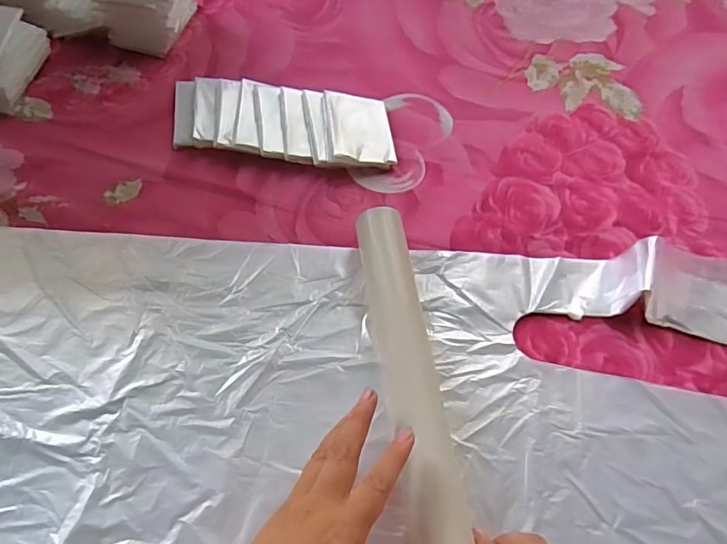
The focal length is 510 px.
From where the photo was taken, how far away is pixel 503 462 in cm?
35.8

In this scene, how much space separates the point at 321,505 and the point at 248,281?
7.90 inches

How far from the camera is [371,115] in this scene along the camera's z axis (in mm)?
497

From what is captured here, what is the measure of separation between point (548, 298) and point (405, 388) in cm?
15.4

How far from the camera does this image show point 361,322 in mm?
408

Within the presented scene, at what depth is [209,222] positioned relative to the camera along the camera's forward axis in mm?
451

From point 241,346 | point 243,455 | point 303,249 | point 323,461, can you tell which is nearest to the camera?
point 323,461

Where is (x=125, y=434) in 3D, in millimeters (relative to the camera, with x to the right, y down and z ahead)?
(-172, 118, 358)

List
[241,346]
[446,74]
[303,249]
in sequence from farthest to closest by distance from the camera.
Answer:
1. [446,74]
2. [303,249]
3. [241,346]

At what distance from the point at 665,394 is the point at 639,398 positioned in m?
0.021

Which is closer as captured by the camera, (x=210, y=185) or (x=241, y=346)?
(x=241, y=346)

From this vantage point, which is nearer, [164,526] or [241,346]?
[164,526]

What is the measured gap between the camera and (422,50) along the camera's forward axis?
56.6 cm

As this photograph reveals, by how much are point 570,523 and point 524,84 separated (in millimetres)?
426

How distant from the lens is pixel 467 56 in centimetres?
56.3

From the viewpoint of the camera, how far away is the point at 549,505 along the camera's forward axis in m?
0.343

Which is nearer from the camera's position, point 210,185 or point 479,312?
point 479,312

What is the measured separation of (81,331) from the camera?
0.395 metres

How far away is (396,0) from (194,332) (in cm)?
44.8

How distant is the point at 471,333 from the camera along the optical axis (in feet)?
1.336

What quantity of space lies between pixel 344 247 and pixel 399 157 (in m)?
0.114

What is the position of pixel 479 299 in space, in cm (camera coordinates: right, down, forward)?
(9.6, 2.4, 41.8)

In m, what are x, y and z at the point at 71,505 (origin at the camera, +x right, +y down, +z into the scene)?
(-0.198, 0.158, 0.333)
